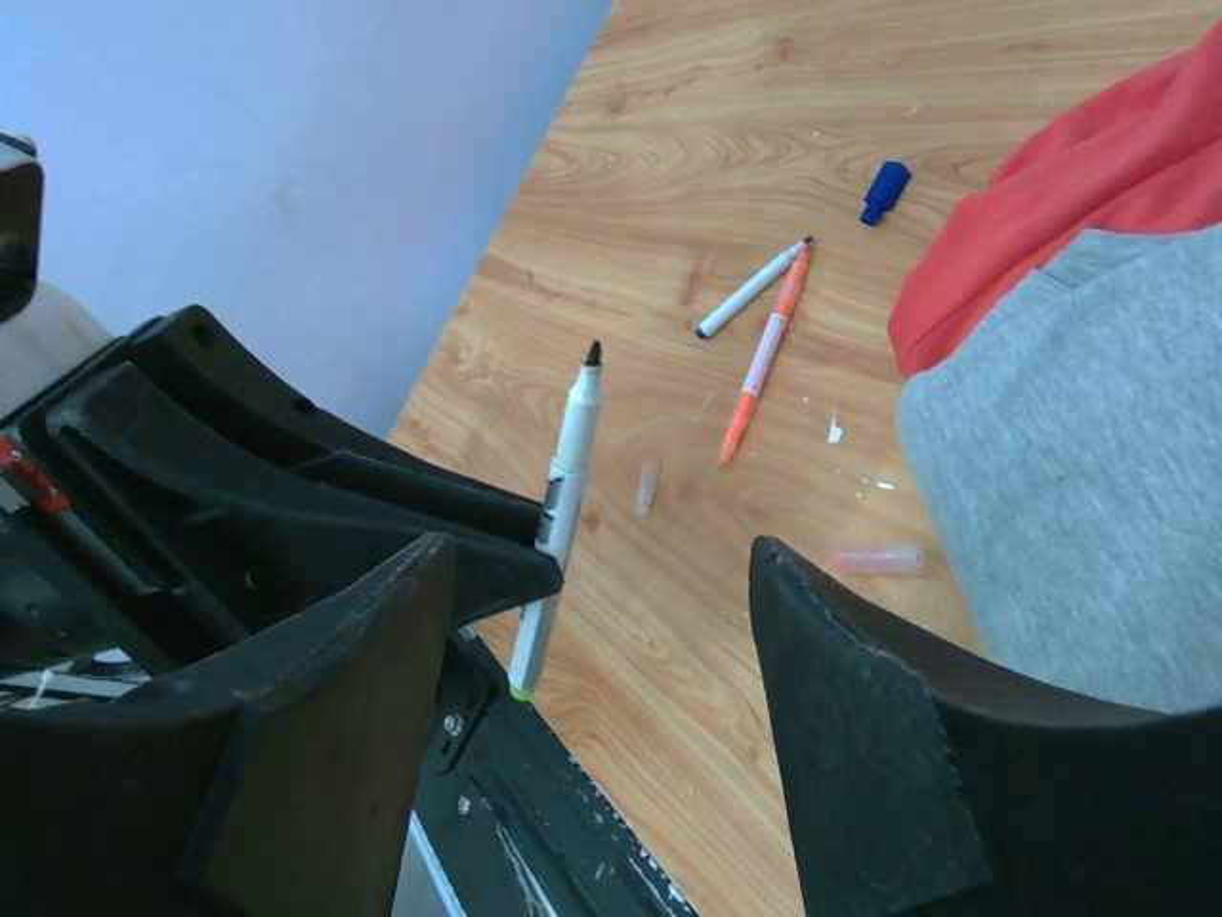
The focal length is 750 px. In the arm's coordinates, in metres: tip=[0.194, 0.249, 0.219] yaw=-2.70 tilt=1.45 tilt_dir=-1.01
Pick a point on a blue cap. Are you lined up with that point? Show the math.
Blue cap: at (892, 176)
Spot straight below the gripper: (969, 713)
Gap right in the picture ≈ 0.030 m, ignoring height (the point only appears left of the landing spot because of the viewpoint)
Gap up in the picture ≈ 0.265 m
Picture right, in the arm's axes = (cos(yaw), sin(yaw)) = (cos(-2.70), sin(-2.70)) = (-0.904, -0.427)
Picture up, in the arm's axes = (-sin(yaw), cos(yaw)) = (0.427, -0.904)
Move = gap right × picture right + gap up × picture up = 0.030 × (-0.904, -0.427) + 0.265 × (0.427, -0.904) = (0.086, -0.252) m
Goal = tip + move = (0.194, 0.249) + (0.086, -0.252) = (0.280, -0.003) m
Distance to move = √(0.086² + (-0.252)²) = 0.266 m
Lined up (within 0.02 m)? 0.266 ≥ 0.02, so no
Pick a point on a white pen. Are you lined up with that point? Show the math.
White pen: at (778, 266)
Spot straight below the gripper: (969, 713)
Gap right in the picture ≈ -0.045 m
Gap up in the picture ≈ 0.256 m
Picture right, in the arm's axes = (cos(yaw), sin(yaw)) = (cos(-2.70), sin(-2.70)) = (-0.904, -0.427)
Picture up, in the arm's axes = (-sin(yaw), cos(yaw)) = (0.427, -0.904)
Move = gap right × picture right + gap up × picture up = -0.045 × (-0.904, -0.427) + 0.256 × (0.427, -0.904) = (0.150, -0.212) m
Goal = tip + move = (0.194, 0.249) + (0.150, -0.212) = (0.344, 0.037) m
Distance to move = √(0.150² + (-0.212)²) = 0.260 m
Lined up (within 0.02 m)? 0.260 ≥ 0.02, so no
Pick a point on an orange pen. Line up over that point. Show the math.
Orange pen: at (778, 319)
Spot straight below the gripper: (969, 713)
Gap right in the picture ≈ -0.050 m
Gap up in the picture ≈ 0.218 m
Picture right, in the arm's axes = (cos(yaw), sin(yaw)) = (cos(-2.70), sin(-2.70)) = (-0.904, -0.427)
Picture up, in the arm's axes = (-sin(yaw), cos(yaw)) = (0.427, -0.904)
Move = gap right × picture right + gap up × picture up = -0.050 × (-0.904, -0.427) + 0.218 × (0.427, -0.904) = (0.138, -0.176) m
Goal = tip + move = (0.194, 0.249) + (0.138, -0.176) = (0.332, 0.073) m
Distance to move = √(0.138² + (-0.176)²) = 0.224 m
Already lined up (within 0.02 m)? 0.224 ≥ 0.02, so no
